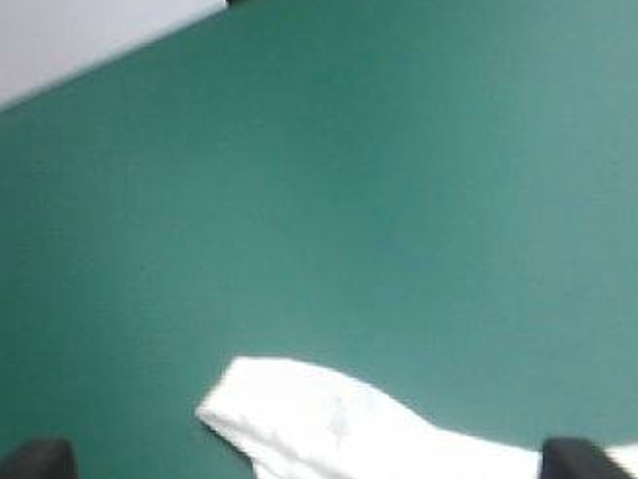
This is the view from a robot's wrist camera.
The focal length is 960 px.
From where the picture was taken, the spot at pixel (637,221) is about thirty-six centimetres away.
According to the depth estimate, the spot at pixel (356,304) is thirty-six centimetres from the camera.
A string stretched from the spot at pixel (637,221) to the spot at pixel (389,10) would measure fifteen centimetres.
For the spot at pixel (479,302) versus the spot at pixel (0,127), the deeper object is the spot at pixel (0,127).
